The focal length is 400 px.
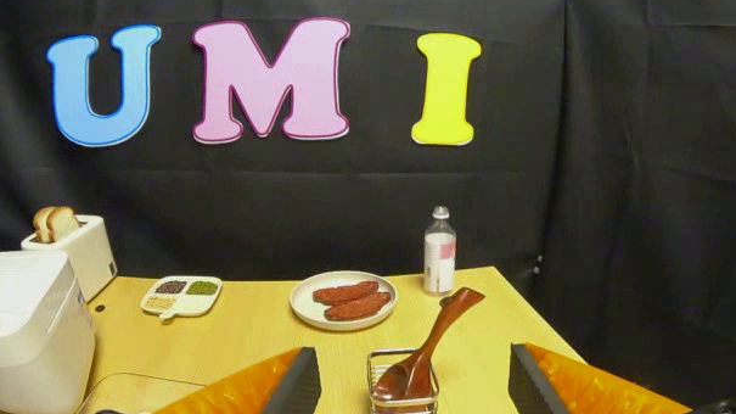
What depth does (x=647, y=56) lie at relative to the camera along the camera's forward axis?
0.715 metres

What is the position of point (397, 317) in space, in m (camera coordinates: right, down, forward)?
(0.049, 0.227, 0.688)

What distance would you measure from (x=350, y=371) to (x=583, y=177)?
845 mm

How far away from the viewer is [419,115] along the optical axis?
917 mm

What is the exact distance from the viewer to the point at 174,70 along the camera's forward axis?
0.759m

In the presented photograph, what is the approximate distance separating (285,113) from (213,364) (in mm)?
601

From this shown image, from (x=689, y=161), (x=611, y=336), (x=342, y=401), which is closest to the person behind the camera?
(x=342, y=401)

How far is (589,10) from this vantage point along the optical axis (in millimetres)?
868

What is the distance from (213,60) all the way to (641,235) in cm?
110.2

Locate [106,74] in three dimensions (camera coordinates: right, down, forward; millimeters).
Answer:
(-622, -327, 716)

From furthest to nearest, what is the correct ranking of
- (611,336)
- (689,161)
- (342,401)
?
(611,336)
(689,161)
(342,401)

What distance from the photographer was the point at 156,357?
53.0 cm

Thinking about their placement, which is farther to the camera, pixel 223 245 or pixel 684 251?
pixel 223 245

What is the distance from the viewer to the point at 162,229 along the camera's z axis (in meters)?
0.856

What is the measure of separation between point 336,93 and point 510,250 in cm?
67.8

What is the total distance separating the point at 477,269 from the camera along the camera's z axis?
868 millimetres

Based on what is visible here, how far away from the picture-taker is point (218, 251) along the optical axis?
0.899m

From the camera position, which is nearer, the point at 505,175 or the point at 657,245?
the point at 657,245

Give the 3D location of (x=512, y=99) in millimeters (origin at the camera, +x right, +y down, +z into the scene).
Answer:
(381, -322, 955)

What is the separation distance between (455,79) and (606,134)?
0.437 metres

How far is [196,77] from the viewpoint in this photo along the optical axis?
2.545 ft

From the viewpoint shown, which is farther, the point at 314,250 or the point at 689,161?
the point at 314,250

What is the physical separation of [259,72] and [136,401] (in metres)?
0.757
